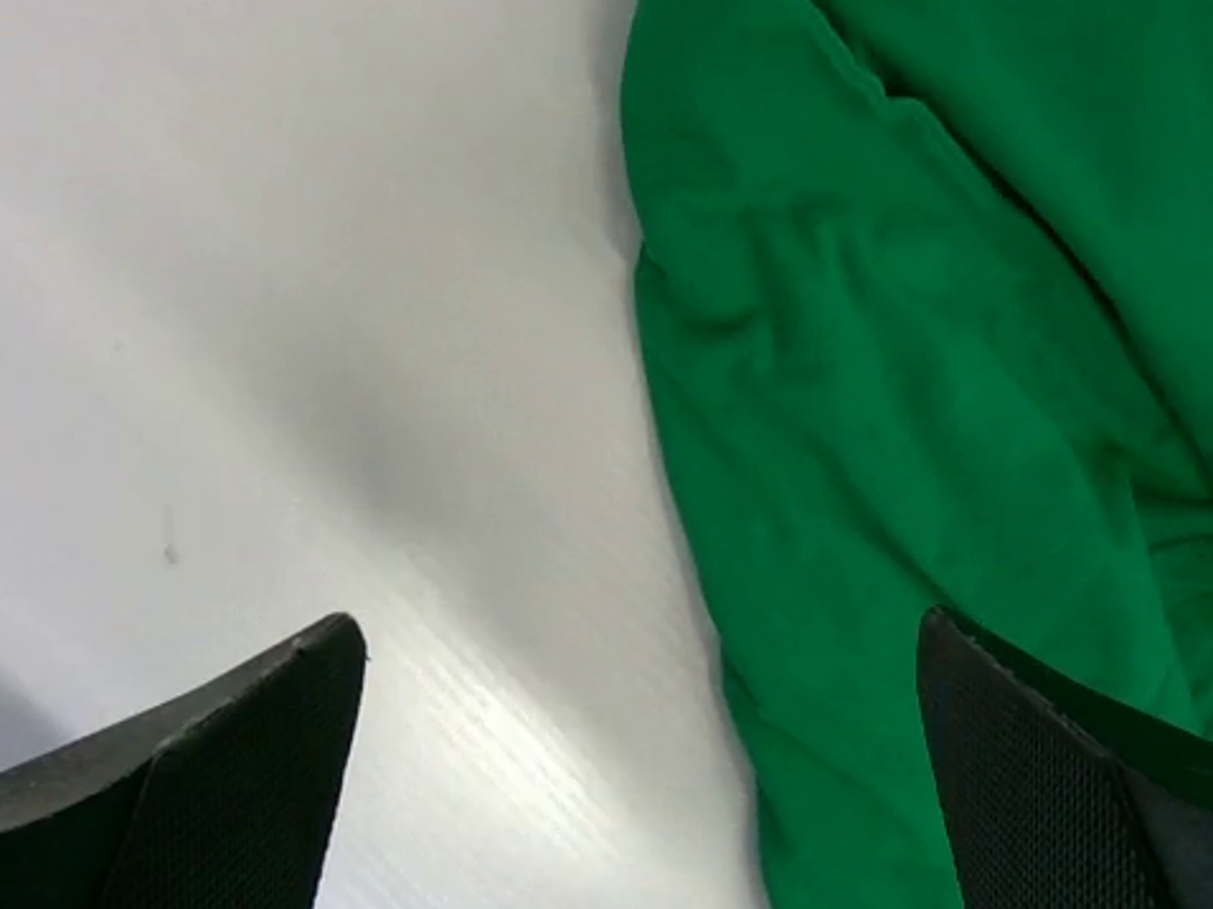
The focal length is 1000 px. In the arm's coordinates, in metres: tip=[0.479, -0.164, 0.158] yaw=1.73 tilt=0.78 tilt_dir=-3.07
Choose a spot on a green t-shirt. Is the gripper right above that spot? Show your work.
Green t-shirt: pixel (1036, 196)
Spot straight below the gripper: (598, 522)
Gap right in the image: about 0.128 m
Gap up in the image: about 0.093 m
Image right, in the arm's axes = (cos(yaw), sin(yaw)) = (cos(1.73), sin(1.73)) = (-0.159, 0.987)
Image up, in the arm's axes = (-sin(yaw), cos(yaw)) = (-0.987, -0.159)
Move = gap right * image right + gap up * image up = 0.128 * (-0.159, 0.987) + 0.093 * (-0.987, -0.159) = (-0.112, 0.112) m
Goal = tip + move = (0.479, -0.164) + (-0.112, 0.112) = (0.367, -0.052) m
Length of the move = sqrt((-0.112)^2 + 0.112^2) = 0.158 m
Lined up (within 0.02 m)? 0.158 >= 0.02, so no
